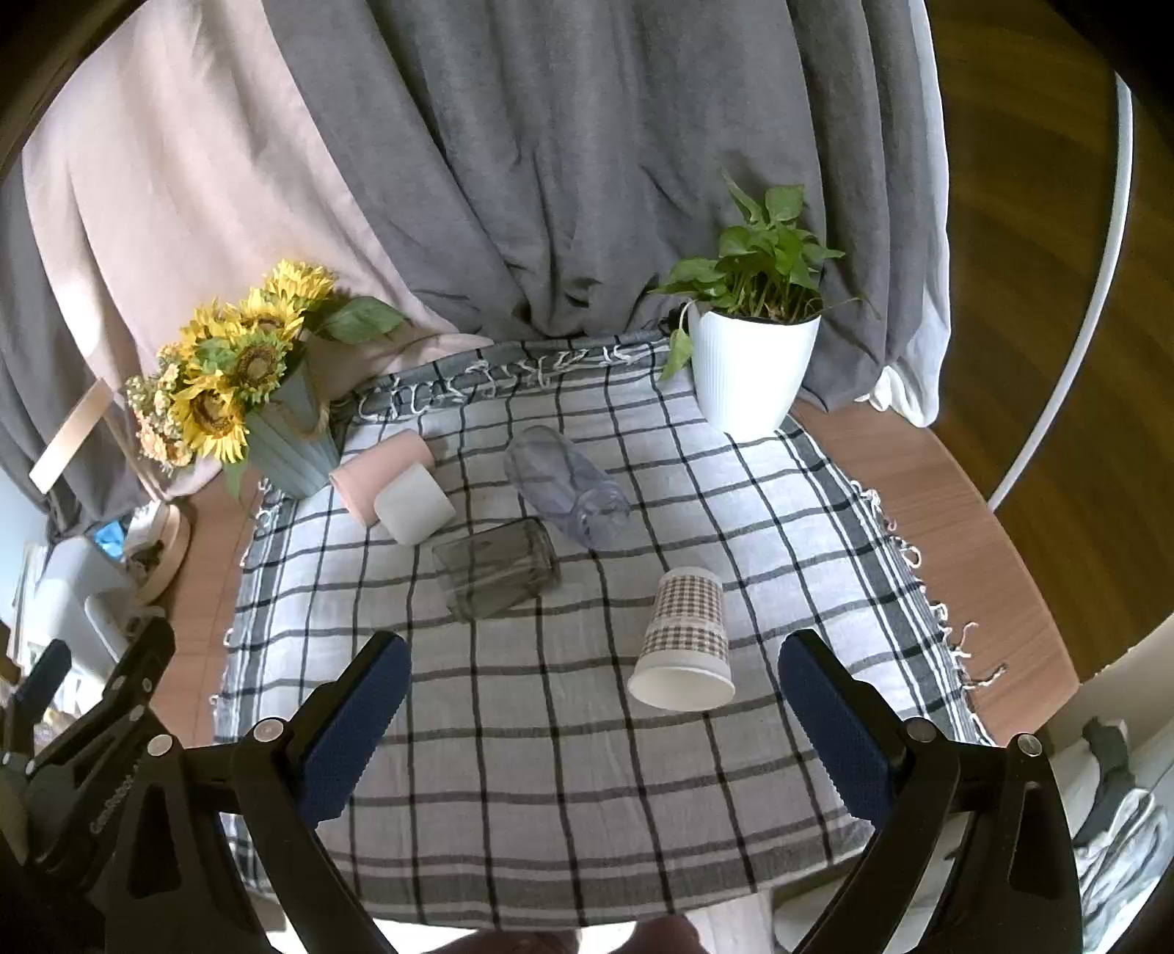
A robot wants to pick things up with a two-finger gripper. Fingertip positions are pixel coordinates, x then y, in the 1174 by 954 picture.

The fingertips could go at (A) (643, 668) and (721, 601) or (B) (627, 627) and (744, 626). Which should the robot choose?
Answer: B

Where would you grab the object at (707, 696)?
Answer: [[630, 631], [737, 635]]

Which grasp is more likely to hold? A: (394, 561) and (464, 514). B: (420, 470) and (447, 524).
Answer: B

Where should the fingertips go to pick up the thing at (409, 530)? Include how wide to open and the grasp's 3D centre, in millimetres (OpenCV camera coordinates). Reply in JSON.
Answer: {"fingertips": [[378, 531], [446, 488]], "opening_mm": 80, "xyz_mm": [-178, 5, 419]}

